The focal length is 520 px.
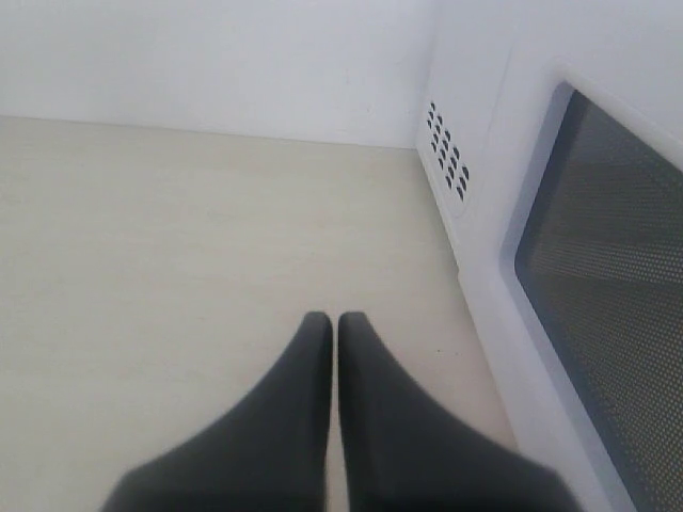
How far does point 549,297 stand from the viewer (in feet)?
1.007

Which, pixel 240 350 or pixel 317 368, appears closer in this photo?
pixel 317 368

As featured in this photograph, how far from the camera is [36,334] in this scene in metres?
0.373

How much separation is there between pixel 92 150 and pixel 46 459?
0.411 meters

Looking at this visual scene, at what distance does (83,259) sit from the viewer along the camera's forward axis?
1.468ft

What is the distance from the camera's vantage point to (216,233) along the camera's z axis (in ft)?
1.634

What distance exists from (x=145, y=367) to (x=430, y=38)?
0.468 metres

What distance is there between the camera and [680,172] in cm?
20.6

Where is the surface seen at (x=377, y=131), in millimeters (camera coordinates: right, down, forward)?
(49, -131, 680)

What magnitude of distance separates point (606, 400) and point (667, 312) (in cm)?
5.8

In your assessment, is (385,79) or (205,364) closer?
(205,364)

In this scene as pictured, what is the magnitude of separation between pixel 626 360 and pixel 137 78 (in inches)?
23.61

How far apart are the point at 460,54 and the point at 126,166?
0.377 metres

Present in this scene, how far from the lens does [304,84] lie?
0.643 meters

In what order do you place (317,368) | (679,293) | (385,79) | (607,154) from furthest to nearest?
(385,79), (607,154), (679,293), (317,368)

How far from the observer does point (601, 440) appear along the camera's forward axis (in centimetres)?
24.9

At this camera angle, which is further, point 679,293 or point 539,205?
point 539,205

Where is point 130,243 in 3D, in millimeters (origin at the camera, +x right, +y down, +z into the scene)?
(-187, 10, 472)

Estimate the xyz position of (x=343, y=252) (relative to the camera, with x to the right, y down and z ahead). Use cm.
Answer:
(0.3, 1.9, 48.9)

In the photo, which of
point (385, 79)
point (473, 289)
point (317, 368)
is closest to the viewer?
point (317, 368)

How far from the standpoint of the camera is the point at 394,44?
61.3 cm

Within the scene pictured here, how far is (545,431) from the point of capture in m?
0.292

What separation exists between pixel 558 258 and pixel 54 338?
33.6cm
